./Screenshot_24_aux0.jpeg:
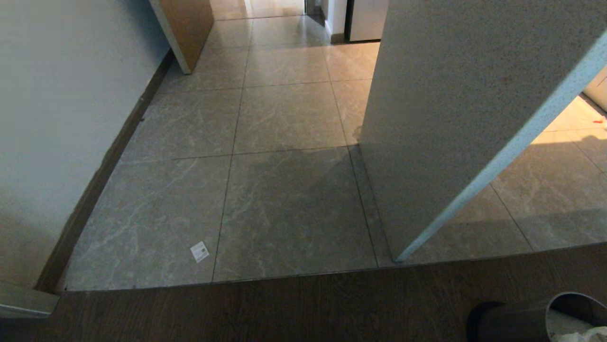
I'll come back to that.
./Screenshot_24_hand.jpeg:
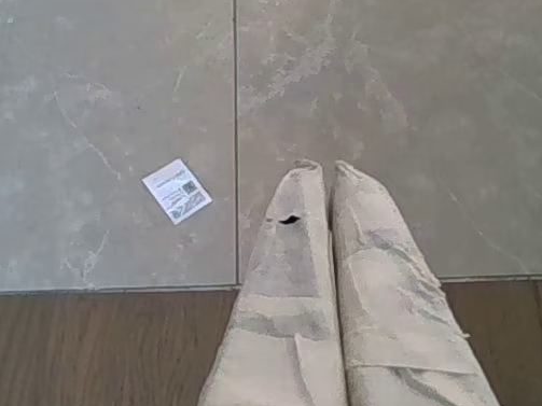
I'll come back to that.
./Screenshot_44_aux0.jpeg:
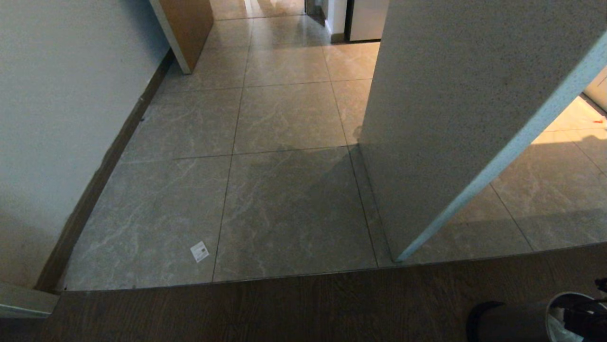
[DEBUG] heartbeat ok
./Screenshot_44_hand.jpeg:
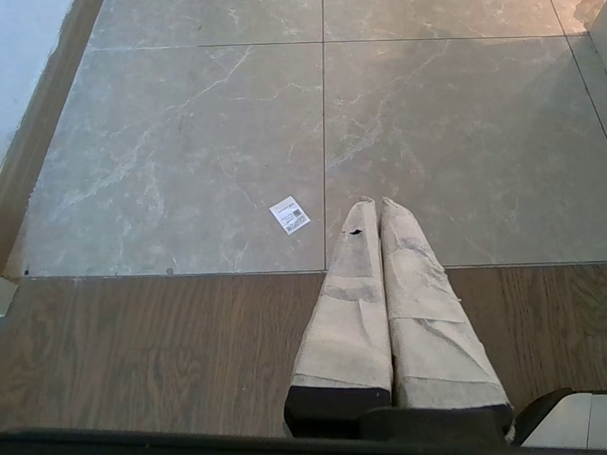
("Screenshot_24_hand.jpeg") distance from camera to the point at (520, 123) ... 85 cm.
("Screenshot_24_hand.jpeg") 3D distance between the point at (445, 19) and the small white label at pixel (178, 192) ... 42 cm.
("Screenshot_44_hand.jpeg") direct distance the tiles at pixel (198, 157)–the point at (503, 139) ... 65 cm.
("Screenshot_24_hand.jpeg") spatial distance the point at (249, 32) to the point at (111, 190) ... 28 cm.
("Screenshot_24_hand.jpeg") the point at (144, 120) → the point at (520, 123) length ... 45 cm.
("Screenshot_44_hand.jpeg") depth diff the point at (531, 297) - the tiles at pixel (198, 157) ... -20 cm.
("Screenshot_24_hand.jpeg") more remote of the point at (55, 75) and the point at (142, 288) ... The point at (55, 75).
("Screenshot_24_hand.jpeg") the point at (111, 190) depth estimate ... 80 cm.
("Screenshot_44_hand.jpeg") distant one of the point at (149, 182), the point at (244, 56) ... The point at (244, 56).
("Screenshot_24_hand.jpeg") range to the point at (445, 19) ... 93 cm.
